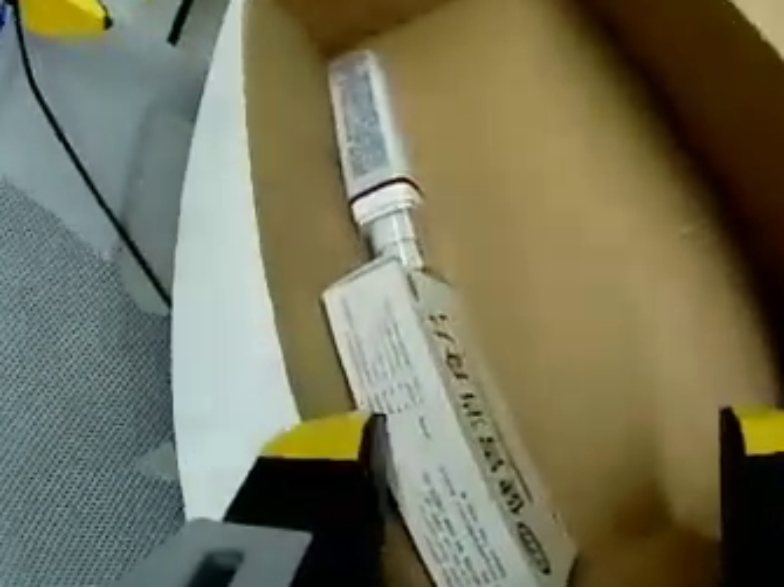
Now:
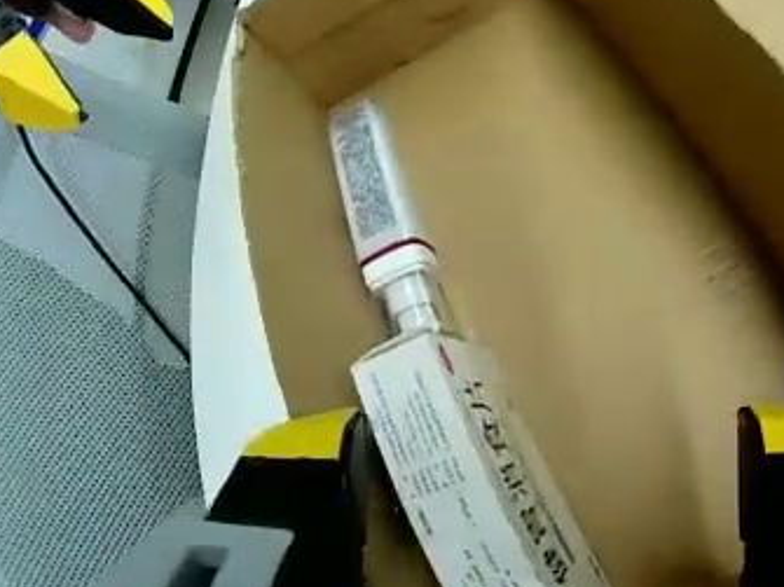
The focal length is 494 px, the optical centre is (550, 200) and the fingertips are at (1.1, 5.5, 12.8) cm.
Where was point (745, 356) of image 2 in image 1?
[712, 313]
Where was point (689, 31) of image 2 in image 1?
[681, 9]
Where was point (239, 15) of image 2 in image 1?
out of view
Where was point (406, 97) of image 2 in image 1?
[406, 50]
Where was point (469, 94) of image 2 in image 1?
[466, 52]
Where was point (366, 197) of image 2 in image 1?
[361, 138]
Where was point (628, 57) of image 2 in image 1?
[620, 29]
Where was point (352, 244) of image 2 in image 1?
[343, 180]
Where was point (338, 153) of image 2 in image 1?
[337, 96]
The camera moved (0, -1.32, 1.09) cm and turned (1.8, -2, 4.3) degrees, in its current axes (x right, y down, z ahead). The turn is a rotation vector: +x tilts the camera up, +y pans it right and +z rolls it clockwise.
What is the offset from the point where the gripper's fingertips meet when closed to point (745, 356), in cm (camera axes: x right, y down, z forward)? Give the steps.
Same point in image 1: (712, 313)
Lens distortion: too large to triangulate
Depth ≈ 16.5 cm
Right of the camera ≈ 7.2 cm
Down from the camera ≈ 5.8 cm
From the fingertips = (right, down, depth) - fingertips = (7.2, 5.8, 16.5) - (1.1, 5.5, 12.8) = (6.1, 0.3, 3.7) cm
Would closing now pinch that exact spot? no
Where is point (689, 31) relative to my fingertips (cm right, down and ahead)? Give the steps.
Same point in image 1: (681, 9)
Lens distortion: too large to triangulate
Depth ≈ 14.9 cm
Right of the camera ≈ 4.5 cm
Down from the camera ≈ -5.5 cm
From the fingertips = (right, down, depth) - fingertips = (4.5, -5.5, 14.9) - (1.1, 5.5, 12.8) = (3.4, -11.0, 2.1) cm
Would closing now pinch that exact spot? no
